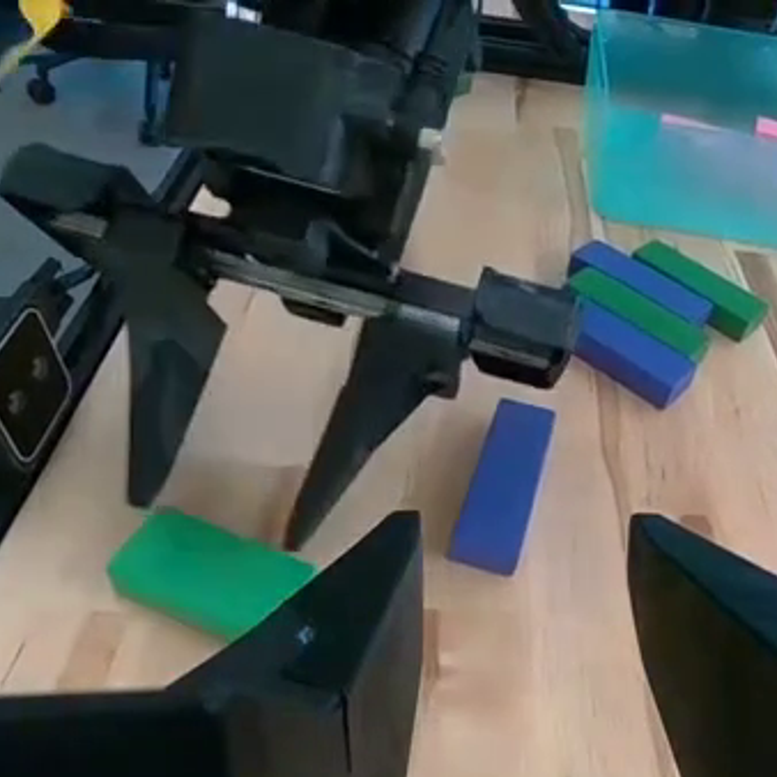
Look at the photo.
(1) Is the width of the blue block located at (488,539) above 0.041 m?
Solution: No
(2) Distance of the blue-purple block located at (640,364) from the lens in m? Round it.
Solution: 0.34
